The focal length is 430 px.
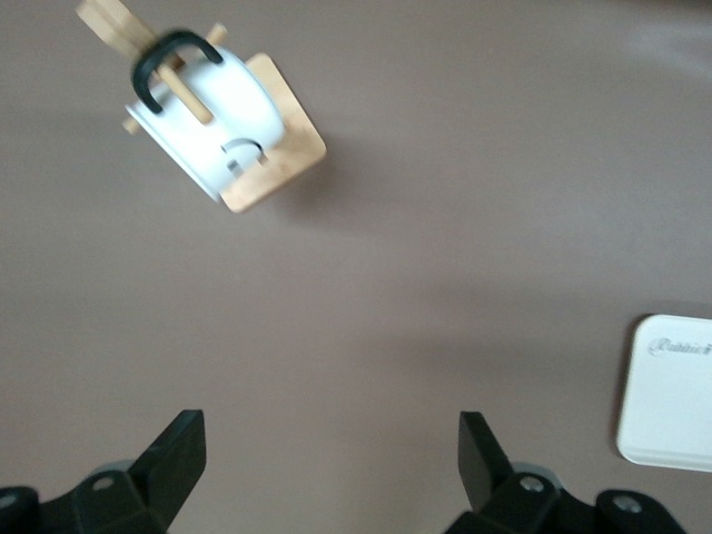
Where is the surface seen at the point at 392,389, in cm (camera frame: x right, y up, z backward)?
(4.8, -17.3, -63.0)

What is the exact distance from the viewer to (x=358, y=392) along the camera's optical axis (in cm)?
63.1

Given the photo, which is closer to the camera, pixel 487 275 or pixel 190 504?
pixel 487 275

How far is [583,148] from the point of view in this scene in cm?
59.2

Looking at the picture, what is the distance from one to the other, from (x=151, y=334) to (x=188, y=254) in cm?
13.2

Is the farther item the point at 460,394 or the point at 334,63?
the point at 460,394

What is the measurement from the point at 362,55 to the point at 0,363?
69.4 centimetres

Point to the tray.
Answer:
(672, 391)

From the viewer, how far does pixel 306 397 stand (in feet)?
2.080

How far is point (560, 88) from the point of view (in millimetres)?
585

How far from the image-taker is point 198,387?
636 millimetres

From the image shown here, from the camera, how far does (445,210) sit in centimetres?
60.6

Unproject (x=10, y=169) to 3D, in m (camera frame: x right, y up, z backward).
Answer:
(-0.500, 0.146, -0.613)

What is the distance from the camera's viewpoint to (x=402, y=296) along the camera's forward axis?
61.8 centimetres

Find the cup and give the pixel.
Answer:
[213,124]

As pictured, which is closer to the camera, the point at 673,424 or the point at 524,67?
the point at 524,67

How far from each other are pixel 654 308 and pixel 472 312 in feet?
0.855

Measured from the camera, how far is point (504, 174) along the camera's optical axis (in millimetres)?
599

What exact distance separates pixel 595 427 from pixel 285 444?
45.9 centimetres
